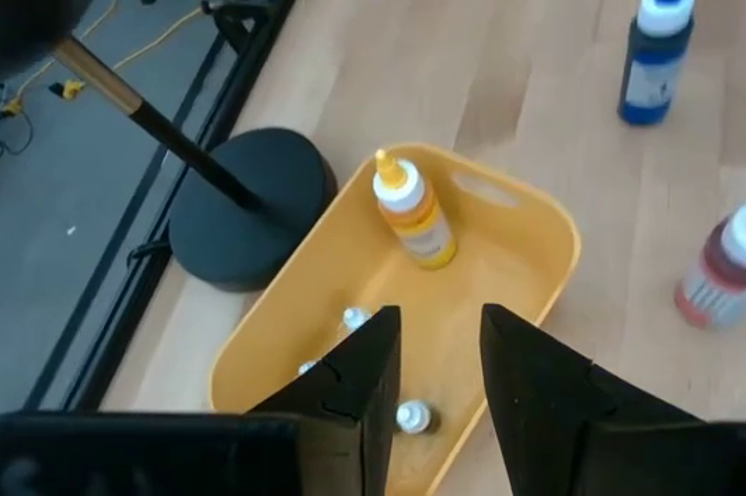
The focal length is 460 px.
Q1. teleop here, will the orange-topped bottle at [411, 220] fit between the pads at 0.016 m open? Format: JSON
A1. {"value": false}

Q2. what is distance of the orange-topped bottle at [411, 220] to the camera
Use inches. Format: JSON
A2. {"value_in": 10.6}

